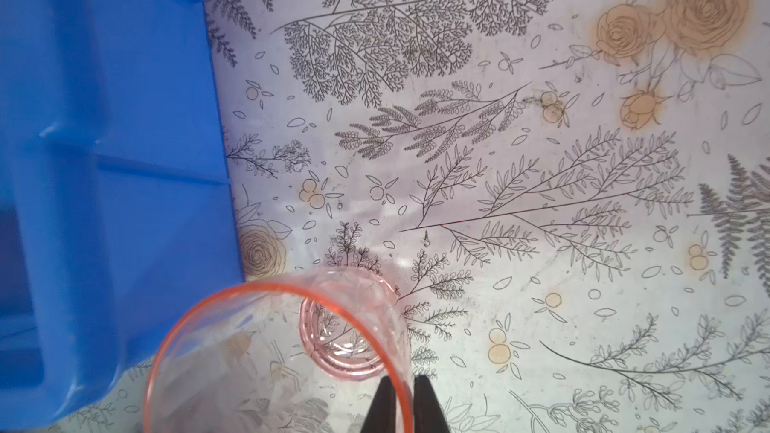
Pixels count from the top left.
The separation between the fingertips and the blue plastic bin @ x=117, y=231 measures 10.8 cm.
